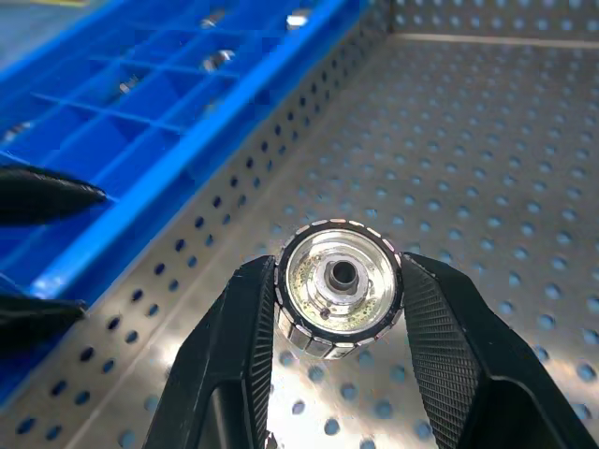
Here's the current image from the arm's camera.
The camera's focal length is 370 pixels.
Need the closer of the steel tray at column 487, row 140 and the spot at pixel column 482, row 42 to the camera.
The steel tray at column 487, row 140 is nearer the lens.
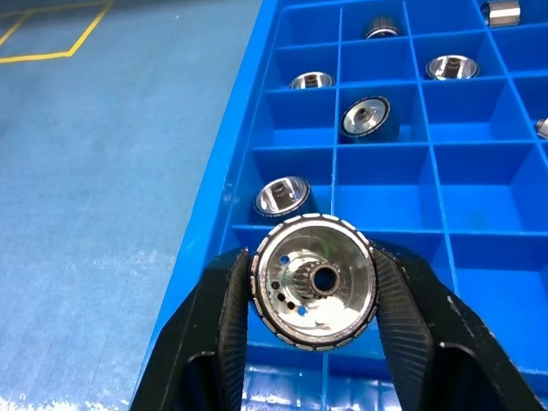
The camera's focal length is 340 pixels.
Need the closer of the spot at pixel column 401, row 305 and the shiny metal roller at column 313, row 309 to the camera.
The spot at pixel column 401, row 305 is nearer the lens.
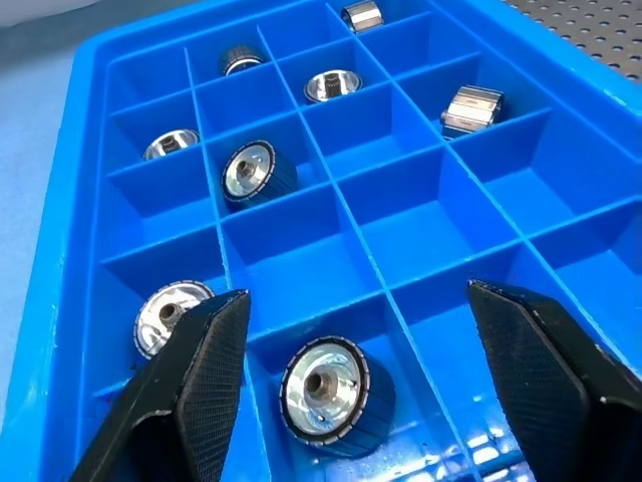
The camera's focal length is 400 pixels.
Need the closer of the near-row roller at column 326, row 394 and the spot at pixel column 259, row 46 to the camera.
The near-row roller at column 326, row 394 is nearer the lens.
